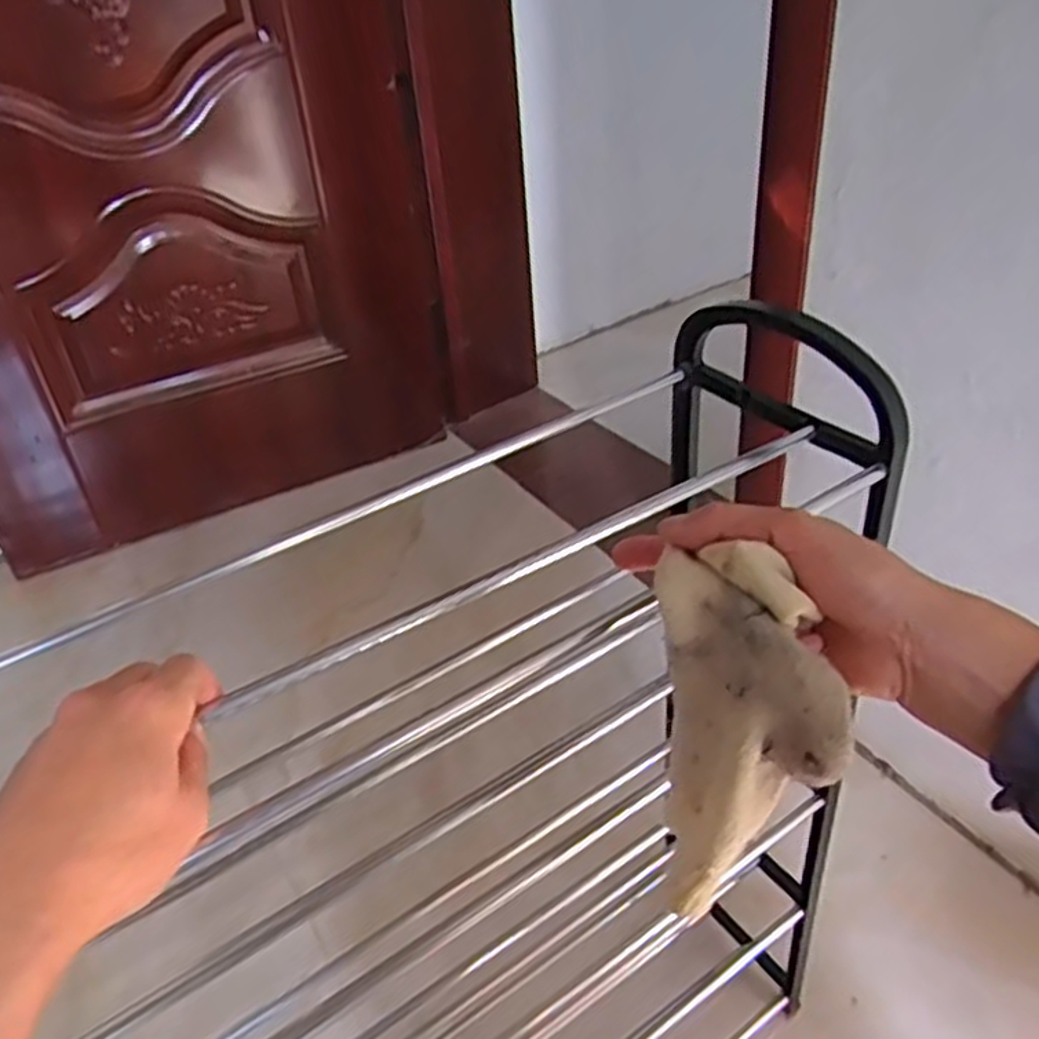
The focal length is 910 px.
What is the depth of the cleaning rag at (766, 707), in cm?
43.1
